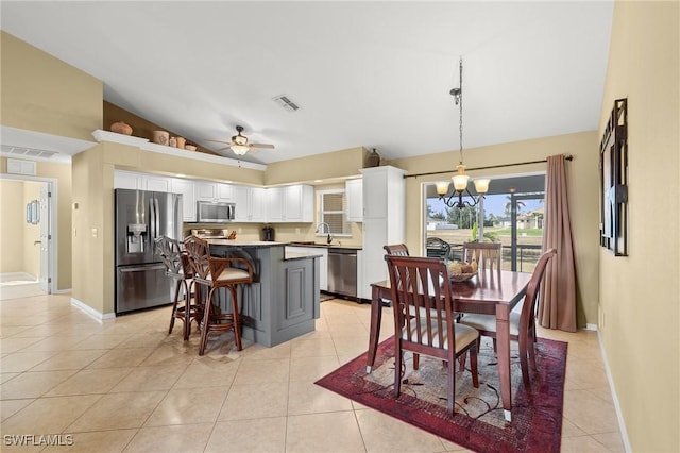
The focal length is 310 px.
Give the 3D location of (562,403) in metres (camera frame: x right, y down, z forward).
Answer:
(1.58, 1.26, 2.24)

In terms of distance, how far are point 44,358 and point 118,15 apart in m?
3.40

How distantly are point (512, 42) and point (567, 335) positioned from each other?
3206 mm

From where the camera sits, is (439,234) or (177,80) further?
(439,234)

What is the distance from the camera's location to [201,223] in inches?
237

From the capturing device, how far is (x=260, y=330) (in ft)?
11.0

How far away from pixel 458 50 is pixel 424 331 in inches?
96.9

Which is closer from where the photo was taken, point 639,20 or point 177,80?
point 639,20

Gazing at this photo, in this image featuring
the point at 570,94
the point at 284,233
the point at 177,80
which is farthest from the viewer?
the point at 284,233

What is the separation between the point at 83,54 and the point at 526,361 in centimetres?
560

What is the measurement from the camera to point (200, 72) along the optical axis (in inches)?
151

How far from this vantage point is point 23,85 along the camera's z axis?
11.8ft

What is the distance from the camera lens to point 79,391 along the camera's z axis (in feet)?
7.87

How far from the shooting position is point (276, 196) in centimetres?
657

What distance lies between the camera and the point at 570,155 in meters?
3.86

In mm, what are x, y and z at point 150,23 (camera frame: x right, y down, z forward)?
(-1910, -2039, 3170)

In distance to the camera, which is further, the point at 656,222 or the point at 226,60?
the point at 226,60

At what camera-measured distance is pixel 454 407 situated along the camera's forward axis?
7.00 ft

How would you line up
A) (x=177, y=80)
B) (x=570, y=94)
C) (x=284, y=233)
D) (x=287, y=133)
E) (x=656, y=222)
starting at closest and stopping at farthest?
1. (x=656, y=222)
2. (x=570, y=94)
3. (x=177, y=80)
4. (x=287, y=133)
5. (x=284, y=233)

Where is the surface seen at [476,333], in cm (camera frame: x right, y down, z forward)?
(102, 80, 236)

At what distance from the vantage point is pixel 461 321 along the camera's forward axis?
2633 mm

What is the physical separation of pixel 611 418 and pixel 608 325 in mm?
917

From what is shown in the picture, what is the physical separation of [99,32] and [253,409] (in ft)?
13.4
